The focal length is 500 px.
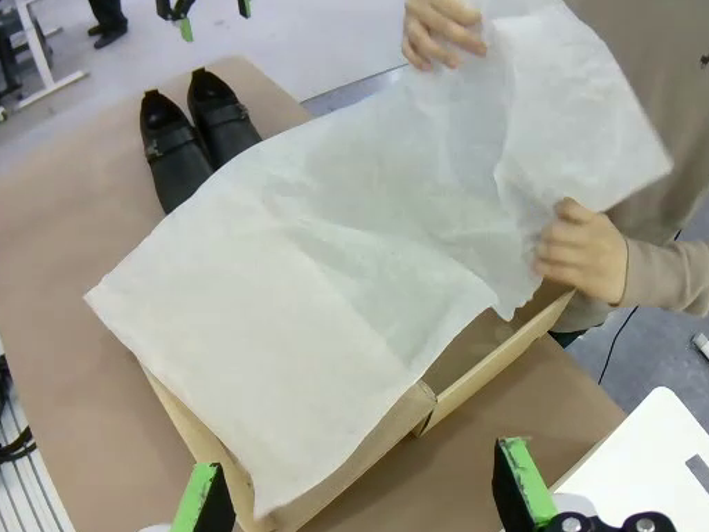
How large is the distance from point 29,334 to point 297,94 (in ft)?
6.68

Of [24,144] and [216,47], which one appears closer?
[24,144]

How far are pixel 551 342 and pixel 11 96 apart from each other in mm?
3154

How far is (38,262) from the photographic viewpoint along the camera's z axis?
63.9 centimetres

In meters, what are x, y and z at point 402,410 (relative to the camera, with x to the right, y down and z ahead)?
(0.040, 0.123, 0.412)

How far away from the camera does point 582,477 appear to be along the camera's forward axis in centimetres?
35.7

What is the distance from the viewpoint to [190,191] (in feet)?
2.16

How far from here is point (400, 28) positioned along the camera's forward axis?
2.85 metres

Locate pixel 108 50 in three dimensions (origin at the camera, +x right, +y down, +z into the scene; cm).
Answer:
(-151.7, -135.0, 265.1)

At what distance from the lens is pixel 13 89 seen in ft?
7.87

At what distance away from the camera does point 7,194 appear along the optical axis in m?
0.72

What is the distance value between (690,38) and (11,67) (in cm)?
326.1

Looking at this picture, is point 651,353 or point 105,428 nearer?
point 105,428

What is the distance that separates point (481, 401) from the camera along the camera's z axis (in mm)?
543

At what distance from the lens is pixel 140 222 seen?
26.95 inches

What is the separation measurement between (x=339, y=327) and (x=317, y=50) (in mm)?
2536

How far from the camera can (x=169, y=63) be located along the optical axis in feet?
8.33

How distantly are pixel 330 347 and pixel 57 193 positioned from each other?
22.85 inches

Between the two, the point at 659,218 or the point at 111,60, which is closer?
the point at 659,218

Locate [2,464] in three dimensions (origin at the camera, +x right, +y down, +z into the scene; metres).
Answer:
(-0.540, 0.291, 0.584)

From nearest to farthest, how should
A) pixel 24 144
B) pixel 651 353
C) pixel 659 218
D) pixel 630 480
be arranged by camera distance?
pixel 630 480 → pixel 659 218 → pixel 651 353 → pixel 24 144

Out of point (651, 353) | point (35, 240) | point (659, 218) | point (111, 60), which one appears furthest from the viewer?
point (111, 60)

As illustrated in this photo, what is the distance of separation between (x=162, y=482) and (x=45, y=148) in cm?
65.8
